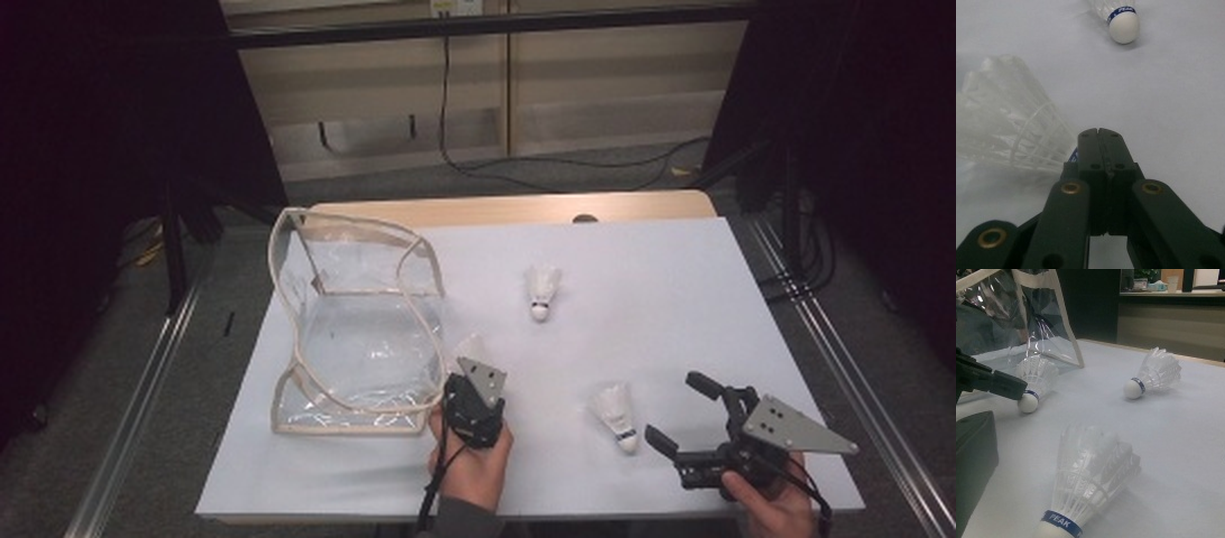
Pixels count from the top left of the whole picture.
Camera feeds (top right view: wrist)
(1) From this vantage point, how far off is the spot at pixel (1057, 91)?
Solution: approx. 18.0 cm
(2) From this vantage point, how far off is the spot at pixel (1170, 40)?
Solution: approx. 21.7 cm
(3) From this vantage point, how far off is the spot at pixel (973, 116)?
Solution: approx. 8.9 cm
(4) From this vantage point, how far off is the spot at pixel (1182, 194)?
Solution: approx. 12.9 cm
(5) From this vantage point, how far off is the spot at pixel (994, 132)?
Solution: approx. 9.2 cm
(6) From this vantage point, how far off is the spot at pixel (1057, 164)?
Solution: approx. 10.5 cm
